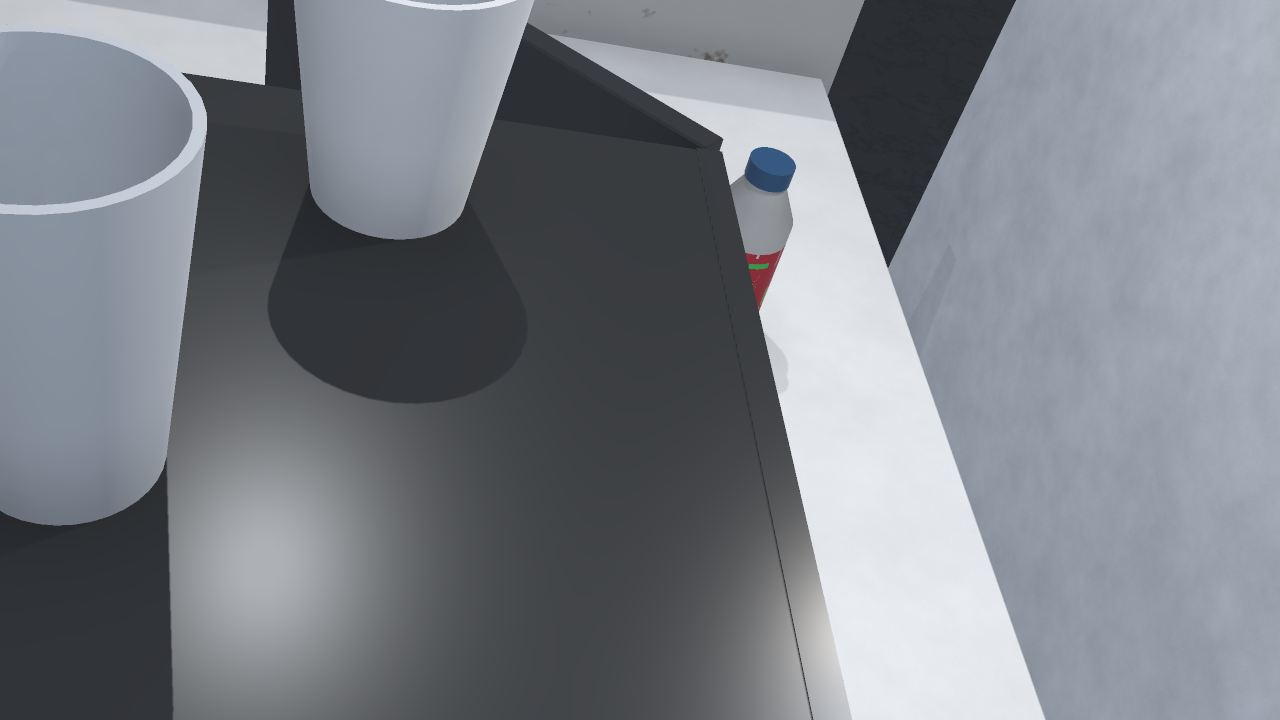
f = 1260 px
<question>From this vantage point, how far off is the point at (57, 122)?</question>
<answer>Approximately 306 mm.</answer>
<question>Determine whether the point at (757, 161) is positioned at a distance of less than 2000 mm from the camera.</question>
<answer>Yes.</answer>
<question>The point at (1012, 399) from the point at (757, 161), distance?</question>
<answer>They're about 412 mm apart.</answer>
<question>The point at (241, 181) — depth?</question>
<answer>About 444 mm from the camera.</answer>
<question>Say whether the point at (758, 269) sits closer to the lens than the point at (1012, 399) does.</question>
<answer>Yes.</answer>
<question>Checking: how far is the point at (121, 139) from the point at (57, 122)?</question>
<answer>Approximately 15 mm.</answer>
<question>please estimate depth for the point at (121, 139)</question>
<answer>That's 309 mm.</answer>
